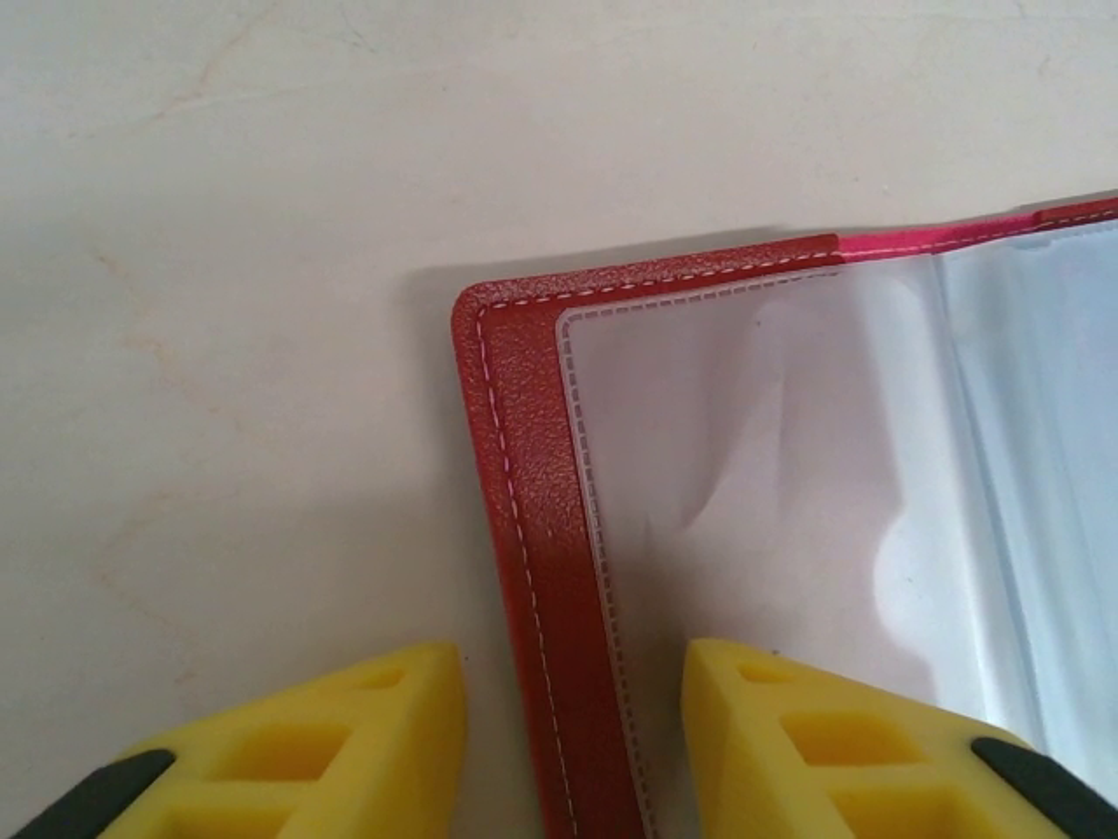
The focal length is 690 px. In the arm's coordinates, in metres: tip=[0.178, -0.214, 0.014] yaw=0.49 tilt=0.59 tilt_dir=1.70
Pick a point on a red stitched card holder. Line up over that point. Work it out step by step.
Red stitched card holder: pixel (537, 339)
Going straight down, the gripper lands at: (571, 674)
Gap right in the image ≈ -0.005 m
Gap up in the image ≈ 0.046 m
Image right, in the arm's axes = (cos(yaw), sin(yaw)) = (cos(0.49), sin(0.49)) = (0.882, 0.471)
Image up, in the arm's axes = (-sin(yaw), cos(yaw)) = (-0.471, 0.882)
Move = gap right * image right + gap up * image up = -0.005 * (0.882, 0.471) + 0.046 * (-0.471, 0.882) = (-0.026, 0.038) m
Target = tip + move = (0.178, -0.214) + (-0.026, 0.038) = (0.152, -0.176) m
Distance to move = sqrt((-0.026)^2 + 0.038^2) = 0.046 m
Lined up before the move (within 0.02 m)? 0.046 >= 0.02, so no
